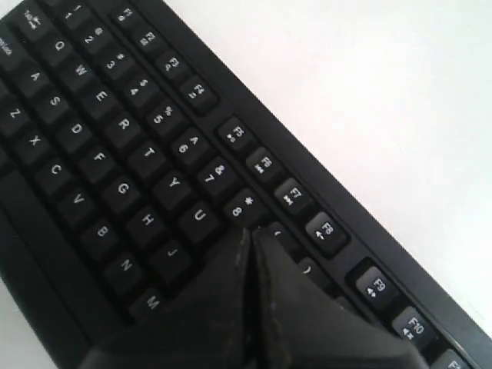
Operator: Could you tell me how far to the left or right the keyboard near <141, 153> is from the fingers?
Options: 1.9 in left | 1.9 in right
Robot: 1.9 in left
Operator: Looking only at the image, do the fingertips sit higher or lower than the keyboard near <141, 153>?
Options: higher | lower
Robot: lower
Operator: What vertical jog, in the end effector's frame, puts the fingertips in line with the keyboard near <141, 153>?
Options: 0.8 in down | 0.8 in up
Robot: 0.8 in up
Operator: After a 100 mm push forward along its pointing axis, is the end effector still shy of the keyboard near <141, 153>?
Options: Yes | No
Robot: No
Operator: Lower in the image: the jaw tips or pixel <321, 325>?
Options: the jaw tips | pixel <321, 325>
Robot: pixel <321, 325>
